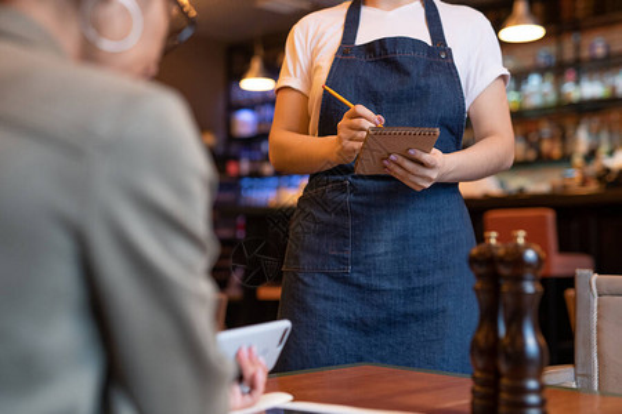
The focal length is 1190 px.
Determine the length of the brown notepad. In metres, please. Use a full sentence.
The object referred to as the brown notepad is roughly 0.17 m long.
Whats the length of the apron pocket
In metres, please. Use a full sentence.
The estimate for the length of the apron pocket is 0.19 m.
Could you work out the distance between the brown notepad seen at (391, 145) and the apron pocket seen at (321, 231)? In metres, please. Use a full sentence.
Measured point to point, the brown notepad seen at (391, 145) and the apron pocket seen at (321, 231) are 0.27 m apart.
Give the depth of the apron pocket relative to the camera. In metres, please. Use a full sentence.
In this image, the depth of the apron pocket is roughly 2.45 m.
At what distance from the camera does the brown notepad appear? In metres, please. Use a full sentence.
In camera coordinates, the brown notepad has a depth of 2.28 m.
